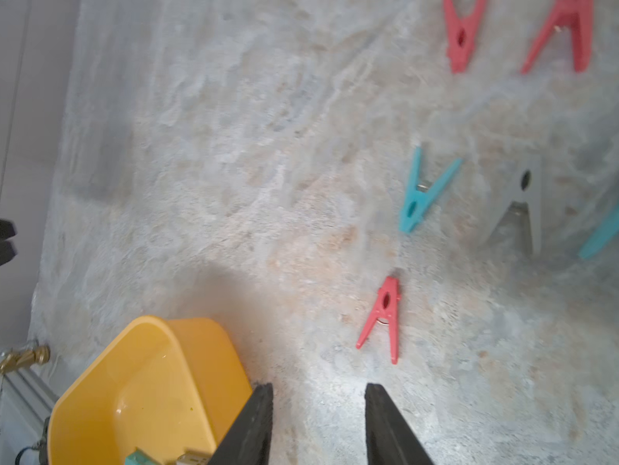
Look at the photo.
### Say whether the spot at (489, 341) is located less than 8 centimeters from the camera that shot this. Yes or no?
No.

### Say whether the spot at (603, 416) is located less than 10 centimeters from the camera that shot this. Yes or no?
No.

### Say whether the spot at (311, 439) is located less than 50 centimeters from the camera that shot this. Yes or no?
Yes.

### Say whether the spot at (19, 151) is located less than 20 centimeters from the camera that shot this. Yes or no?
No.

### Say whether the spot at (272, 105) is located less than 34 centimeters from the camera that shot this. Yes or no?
Yes.

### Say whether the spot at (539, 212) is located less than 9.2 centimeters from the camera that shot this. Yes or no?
No.

